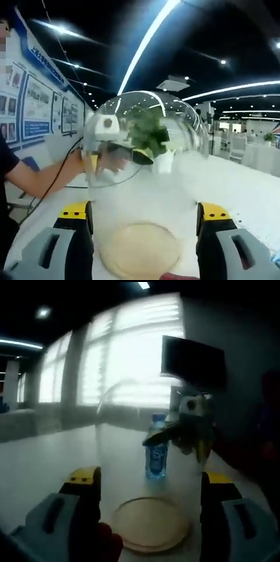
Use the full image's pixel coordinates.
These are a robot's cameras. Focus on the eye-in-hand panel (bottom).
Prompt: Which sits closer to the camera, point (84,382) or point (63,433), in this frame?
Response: point (63,433)

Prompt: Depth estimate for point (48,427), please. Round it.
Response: about 5 ft

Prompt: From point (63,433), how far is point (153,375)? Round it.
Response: about 4 ft

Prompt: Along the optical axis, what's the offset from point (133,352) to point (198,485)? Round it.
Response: about -4 ft

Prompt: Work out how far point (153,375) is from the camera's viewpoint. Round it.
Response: about 4 ft

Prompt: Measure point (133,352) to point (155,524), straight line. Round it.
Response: about 5 ft

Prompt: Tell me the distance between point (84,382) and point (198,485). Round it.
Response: about 7 ft

